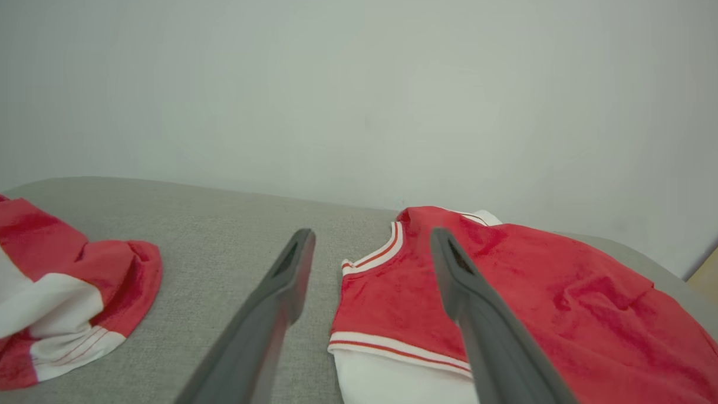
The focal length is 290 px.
The spot at <33, 197> lies at roughly 320 millimeters from the camera.
The spot at <205, 273> lies at roughly 250 millimeters from the camera.
The spot at <470, 135> lies at roughly 689 millimeters from the camera.
The spot at <662, 250> lies at roughly 1032 millimeters from the camera.
